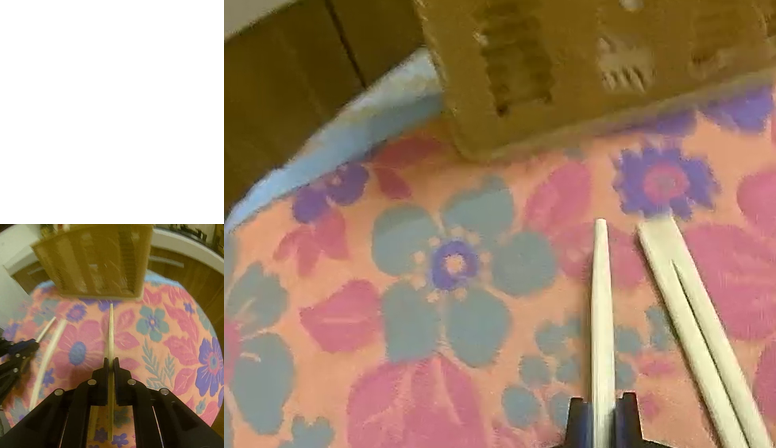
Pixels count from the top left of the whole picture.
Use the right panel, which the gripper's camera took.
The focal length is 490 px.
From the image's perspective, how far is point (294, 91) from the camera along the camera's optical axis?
330 mm

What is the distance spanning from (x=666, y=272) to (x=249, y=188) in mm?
343

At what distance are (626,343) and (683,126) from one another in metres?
0.106

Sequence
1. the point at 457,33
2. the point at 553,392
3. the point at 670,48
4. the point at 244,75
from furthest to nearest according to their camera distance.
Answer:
1. the point at 244,75
2. the point at 670,48
3. the point at 457,33
4. the point at 553,392

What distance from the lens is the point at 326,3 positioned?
0.978ft

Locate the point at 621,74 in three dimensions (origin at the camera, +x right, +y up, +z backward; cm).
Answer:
(4.7, 6.2, -18.9)

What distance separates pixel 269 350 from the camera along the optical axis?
0.173 m

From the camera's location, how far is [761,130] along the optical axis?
18.8cm

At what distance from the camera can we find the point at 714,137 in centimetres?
19.1

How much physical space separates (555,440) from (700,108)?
0.157 metres

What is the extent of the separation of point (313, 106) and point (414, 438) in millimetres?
282

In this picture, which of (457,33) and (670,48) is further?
(670,48)

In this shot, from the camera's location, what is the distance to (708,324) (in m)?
0.136

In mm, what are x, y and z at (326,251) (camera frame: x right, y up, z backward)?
(-74, -9, -198)

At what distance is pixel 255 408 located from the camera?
15.8cm

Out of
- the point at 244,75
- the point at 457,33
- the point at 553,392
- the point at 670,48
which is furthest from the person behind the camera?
the point at 244,75

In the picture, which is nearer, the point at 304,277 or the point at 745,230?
the point at 745,230

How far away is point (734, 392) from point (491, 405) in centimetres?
7.3

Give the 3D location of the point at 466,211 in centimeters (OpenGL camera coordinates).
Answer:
(-1.4, 0.5, -19.3)

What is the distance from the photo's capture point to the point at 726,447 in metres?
0.112

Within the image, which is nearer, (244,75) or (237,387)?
(237,387)

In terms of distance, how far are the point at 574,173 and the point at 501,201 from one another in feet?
0.100

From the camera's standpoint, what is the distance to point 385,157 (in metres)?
0.227
